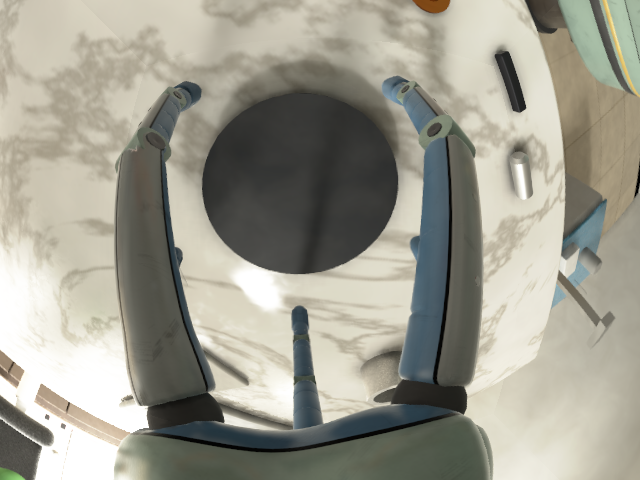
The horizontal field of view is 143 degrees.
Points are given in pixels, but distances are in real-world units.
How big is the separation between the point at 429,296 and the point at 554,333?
2890mm

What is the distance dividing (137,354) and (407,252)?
0.258 meters

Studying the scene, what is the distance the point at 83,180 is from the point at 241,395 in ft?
1.495

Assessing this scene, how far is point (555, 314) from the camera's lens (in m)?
1.728

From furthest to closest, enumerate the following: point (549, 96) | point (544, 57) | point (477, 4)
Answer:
1. point (549, 96)
2. point (544, 57)
3. point (477, 4)

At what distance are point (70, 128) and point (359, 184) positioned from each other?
27.0cm

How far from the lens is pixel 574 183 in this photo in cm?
91.7

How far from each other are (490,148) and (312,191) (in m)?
0.179

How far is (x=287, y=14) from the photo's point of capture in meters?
0.130

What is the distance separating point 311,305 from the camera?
0.289 meters

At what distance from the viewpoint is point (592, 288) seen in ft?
5.036

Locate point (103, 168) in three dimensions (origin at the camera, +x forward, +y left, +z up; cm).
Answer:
(17.0, 19.8, 6.5)

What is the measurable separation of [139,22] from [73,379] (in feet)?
2.966

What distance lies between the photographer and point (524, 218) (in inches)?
9.96

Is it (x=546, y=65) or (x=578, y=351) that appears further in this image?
(x=578, y=351)

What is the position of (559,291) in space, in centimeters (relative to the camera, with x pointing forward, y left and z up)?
(107.8, -148.3, -31.9)

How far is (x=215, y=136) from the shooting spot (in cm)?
17.5

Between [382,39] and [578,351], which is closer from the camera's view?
[382,39]

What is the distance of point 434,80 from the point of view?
0.538ft

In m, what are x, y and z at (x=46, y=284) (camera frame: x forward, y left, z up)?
(0.234, 0.429, -0.070)

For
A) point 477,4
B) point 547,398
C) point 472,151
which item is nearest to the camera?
point 472,151

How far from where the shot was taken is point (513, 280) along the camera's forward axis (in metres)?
0.320

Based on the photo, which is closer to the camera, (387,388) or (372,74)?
(372,74)
